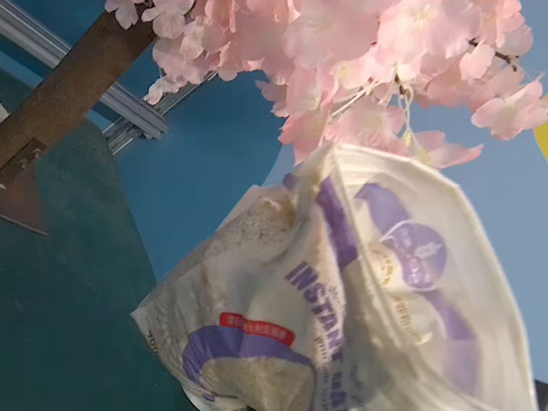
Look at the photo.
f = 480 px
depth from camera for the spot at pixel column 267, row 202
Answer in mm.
235 mm.
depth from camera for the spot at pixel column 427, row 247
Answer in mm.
214 mm.
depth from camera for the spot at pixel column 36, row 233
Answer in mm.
512 mm.
